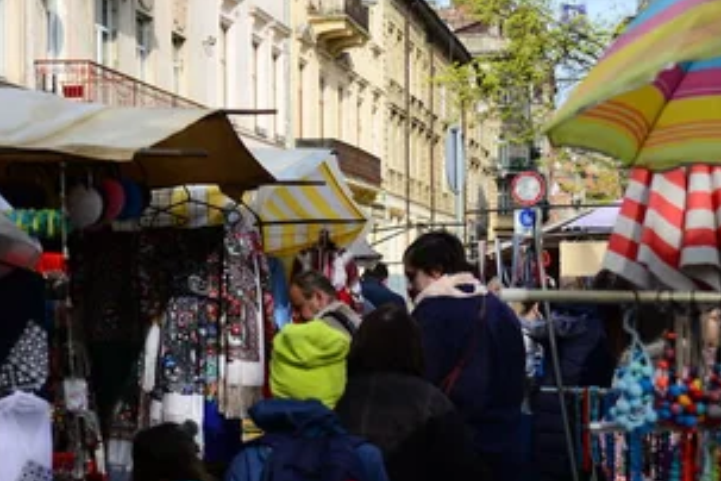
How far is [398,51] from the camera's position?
4835 centimetres

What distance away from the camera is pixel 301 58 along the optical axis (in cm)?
3482

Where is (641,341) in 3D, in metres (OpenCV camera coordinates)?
(0.77, 0.28, 3.76)

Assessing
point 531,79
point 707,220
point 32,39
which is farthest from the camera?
point 531,79

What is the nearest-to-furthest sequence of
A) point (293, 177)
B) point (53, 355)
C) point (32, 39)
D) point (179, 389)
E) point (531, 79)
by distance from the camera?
1. point (53, 355)
2. point (179, 389)
3. point (293, 177)
4. point (32, 39)
5. point (531, 79)

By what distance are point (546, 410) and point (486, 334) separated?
984 mm

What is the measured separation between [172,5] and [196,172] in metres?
19.1

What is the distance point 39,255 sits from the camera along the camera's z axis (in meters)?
5.02

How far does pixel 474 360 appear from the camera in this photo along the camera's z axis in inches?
251

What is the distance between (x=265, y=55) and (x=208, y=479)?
89.8 feet

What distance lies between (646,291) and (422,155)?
49363mm

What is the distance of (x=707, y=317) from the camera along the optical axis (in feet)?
12.2

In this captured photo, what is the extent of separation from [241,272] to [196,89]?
65.2 ft

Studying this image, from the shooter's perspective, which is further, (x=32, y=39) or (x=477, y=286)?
(x=32, y=39)

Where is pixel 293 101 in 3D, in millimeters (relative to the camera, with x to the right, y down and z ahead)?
(-1667, -3465, 34016)

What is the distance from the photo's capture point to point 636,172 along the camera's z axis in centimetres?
448

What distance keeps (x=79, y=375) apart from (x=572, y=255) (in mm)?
7894

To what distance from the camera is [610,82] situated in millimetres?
3216

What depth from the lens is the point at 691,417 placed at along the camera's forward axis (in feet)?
11.8

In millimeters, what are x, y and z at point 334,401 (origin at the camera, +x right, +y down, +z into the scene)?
(-112, 683, 5764)

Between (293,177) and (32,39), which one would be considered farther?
(32,39)

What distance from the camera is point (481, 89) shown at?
24.3m

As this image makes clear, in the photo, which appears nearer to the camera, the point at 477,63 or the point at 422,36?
the point at 477,63
